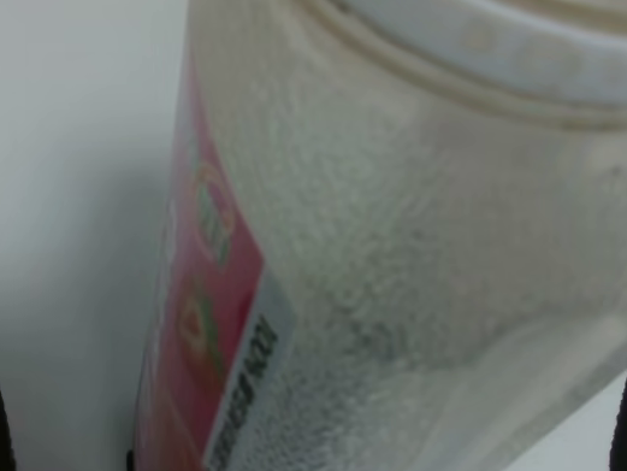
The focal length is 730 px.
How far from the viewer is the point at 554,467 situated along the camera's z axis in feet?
0.65

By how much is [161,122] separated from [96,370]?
97 mm

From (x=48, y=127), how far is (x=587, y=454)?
18.4 cm

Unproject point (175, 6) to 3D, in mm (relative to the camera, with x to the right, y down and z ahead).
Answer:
(-54, -89, 288)

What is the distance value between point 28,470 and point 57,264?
0.185 feet

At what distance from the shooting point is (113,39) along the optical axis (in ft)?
0.86

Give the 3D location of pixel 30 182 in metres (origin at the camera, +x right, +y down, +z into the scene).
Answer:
(-0.081, -0.015, 0.209)

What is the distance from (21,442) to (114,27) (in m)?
0.16

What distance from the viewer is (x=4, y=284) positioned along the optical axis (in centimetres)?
18.4

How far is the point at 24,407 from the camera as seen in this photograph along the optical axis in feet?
0.54

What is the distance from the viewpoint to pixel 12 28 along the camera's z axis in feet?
0.82

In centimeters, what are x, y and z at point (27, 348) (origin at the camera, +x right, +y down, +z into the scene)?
(-6.9, 2.7, 17.4)

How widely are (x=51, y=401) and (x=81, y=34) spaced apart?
0.14 meters

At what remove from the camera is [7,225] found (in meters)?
0.20

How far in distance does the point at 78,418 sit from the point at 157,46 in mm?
150

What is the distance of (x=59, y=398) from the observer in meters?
0.17

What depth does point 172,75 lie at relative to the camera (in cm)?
26.2

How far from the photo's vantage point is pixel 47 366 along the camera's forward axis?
173mm
